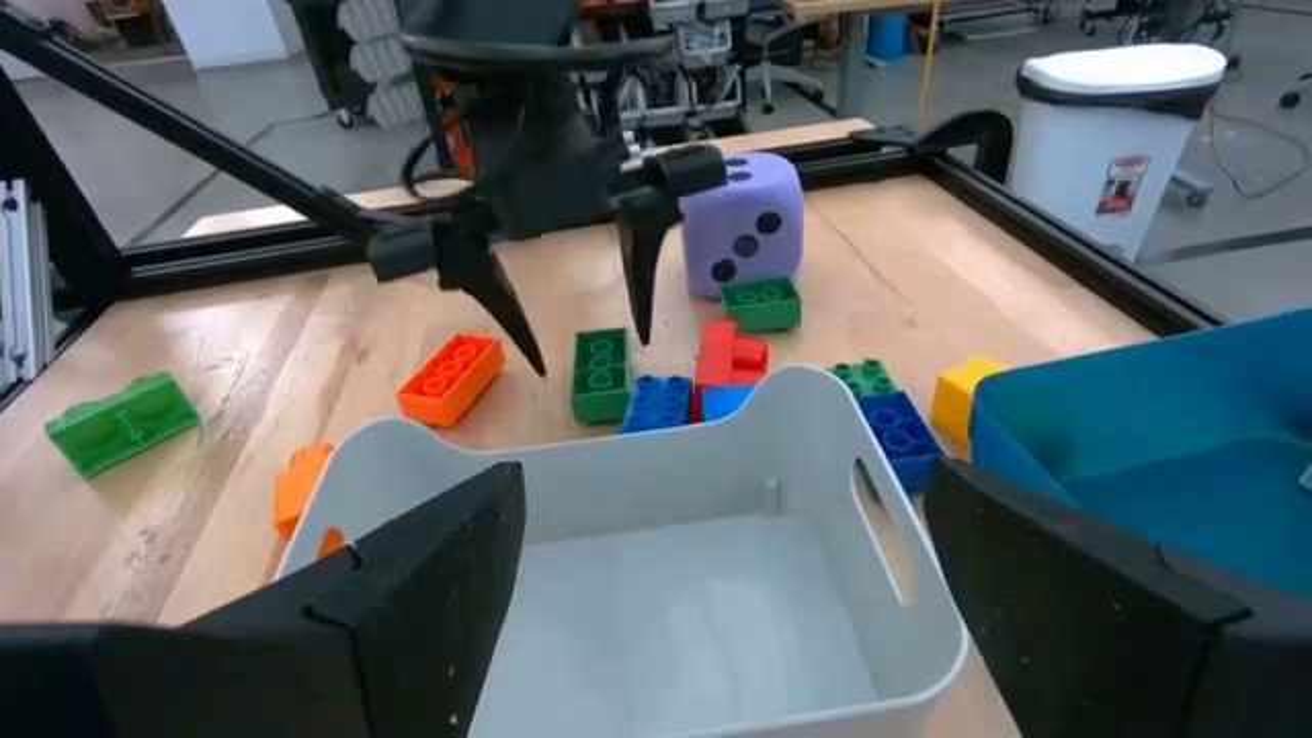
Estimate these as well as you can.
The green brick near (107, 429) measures 4 cm across.
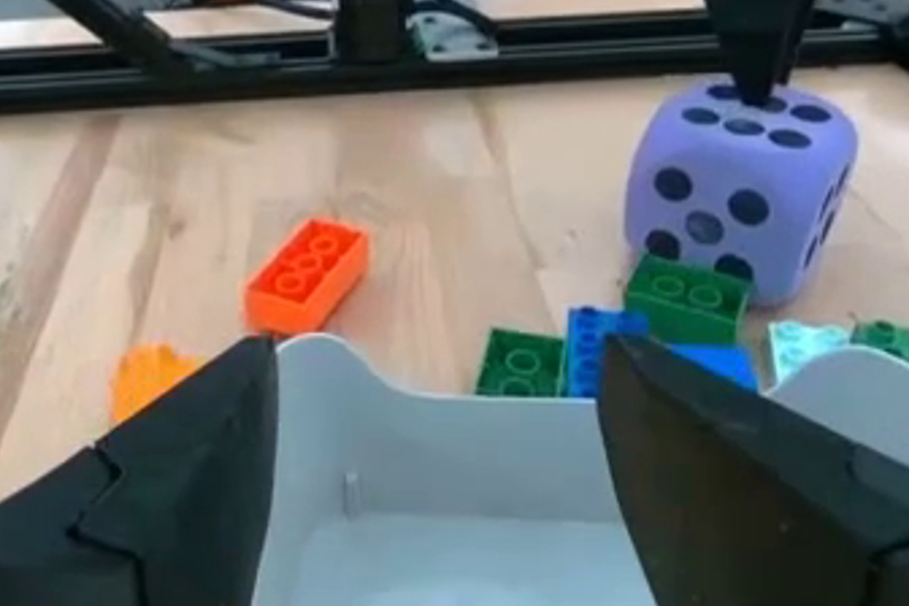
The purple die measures 9 cm across.
